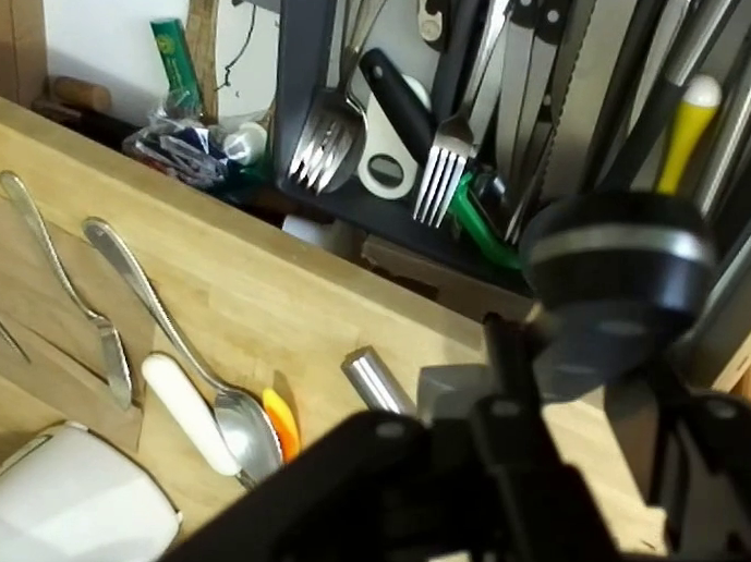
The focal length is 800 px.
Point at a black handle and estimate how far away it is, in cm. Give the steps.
Pixel: (398, 100)
Opposite edges: (369, 50), (429, 150)
Apparent size = √((429 − 369)² + (150 − 50)²) = 117 px
True size ≈ 8.2 cm
Distance = focal length × true size ÷ apparent size = 800 × 8.2 ÷ 117 = 56.1 cm
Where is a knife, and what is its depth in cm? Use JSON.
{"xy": [659, 100], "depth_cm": 48.5}
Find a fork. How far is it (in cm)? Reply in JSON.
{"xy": [457, 144], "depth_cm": 55.3}
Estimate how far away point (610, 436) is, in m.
0.459
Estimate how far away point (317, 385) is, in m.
0.525
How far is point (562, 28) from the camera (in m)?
0.502
